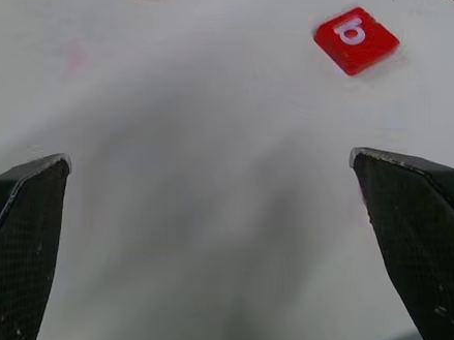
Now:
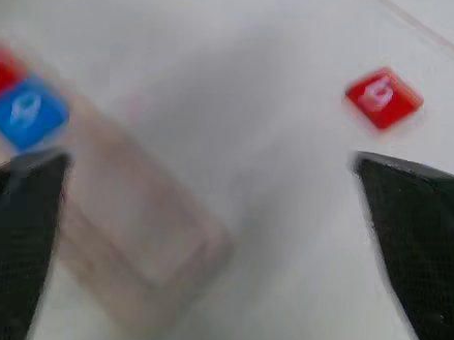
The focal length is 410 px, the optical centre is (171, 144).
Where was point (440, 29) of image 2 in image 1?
out of view
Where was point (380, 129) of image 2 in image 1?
[350, 73]
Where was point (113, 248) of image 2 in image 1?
hidden
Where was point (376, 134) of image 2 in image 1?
[347, 78]
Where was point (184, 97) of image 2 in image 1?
[128, 40]
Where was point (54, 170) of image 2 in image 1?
on the gripper
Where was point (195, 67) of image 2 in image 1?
[143, 9]
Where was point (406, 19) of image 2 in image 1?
out of view
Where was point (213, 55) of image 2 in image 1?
out of view
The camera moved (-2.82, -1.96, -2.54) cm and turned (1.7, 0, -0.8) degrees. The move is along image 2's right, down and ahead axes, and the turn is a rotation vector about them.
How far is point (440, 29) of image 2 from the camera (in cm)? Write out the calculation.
Same point in image 1: out of view, so can't triangulate
Estimated depth: about 28.0 cm
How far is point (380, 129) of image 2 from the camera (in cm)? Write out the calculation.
Same point in image 1: (350, 73)
Lens distortion: small
Without the rotation = (350, 73) rotated by (-1.7, 0, 0.8) degrees = (350, 88)
Shift in y = 88 - 129 = -41 px
Pixels from centre = 88 - 144 = -56 px
Depth = (focal length * move down - pixels from centre * move ahead) / shift = (410 * (-1.96) - (-56) * (-2.54)) / (-41) = (-803.6 - 142.24) / (-41) = -945.84 / (-41) = 23.1 cm
